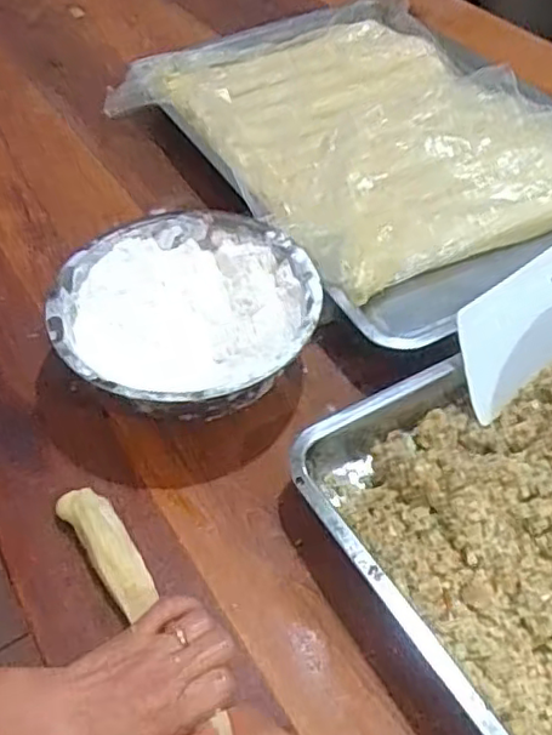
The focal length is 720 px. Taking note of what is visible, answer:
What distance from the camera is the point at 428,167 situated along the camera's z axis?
2.616 feet

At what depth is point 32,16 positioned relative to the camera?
128.2 cm

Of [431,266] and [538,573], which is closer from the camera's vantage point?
[538,573]

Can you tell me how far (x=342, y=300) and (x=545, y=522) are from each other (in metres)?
0.250

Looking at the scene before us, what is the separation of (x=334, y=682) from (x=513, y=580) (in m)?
0.140

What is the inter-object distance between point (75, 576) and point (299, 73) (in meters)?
0.717

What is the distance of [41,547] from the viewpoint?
0.537 metres

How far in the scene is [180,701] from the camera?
413 mm

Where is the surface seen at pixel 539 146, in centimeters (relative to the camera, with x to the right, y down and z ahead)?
(28.3, -23.9, 80.6)

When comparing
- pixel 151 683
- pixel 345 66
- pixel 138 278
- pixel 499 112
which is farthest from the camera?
pixel 345 66

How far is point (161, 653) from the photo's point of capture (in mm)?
436

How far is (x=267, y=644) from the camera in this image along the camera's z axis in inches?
19.38

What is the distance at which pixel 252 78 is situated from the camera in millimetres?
971

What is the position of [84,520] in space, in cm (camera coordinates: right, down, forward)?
(-14.3, 11.4, 53.0)

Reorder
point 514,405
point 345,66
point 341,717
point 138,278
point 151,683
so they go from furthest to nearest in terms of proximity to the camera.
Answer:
point 345,66
point 138,278
point 514,405
point 341,717
point 151,683

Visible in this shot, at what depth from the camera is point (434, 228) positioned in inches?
28.98

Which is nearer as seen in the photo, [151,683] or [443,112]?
[151,683]

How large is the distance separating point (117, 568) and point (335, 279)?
31.1cm

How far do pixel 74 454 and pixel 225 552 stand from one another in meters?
0.155

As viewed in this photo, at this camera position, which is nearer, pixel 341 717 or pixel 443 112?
pixel 341 717

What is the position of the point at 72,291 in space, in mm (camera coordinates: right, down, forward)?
(-180, -67, 631)

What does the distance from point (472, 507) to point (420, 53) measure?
709 millimetres

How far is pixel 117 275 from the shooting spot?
66.2 centimetres
